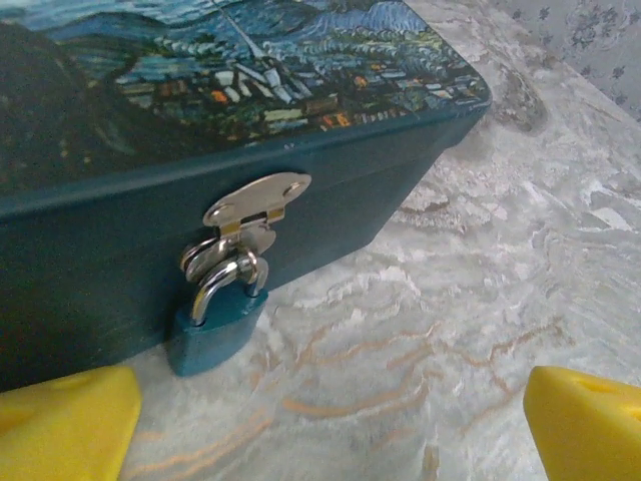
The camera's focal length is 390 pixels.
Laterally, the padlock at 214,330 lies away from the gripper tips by 2.8 cm to the left.
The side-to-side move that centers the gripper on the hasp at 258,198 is 1.4 cm to the left.
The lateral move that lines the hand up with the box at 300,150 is 0.6 cm to the left.
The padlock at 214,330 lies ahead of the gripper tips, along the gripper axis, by 0.7 cm.
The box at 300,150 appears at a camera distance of 7.1 cm.
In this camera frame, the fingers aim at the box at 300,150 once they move up.
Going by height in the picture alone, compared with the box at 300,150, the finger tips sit lower.
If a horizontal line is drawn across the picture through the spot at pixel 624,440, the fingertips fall above it.
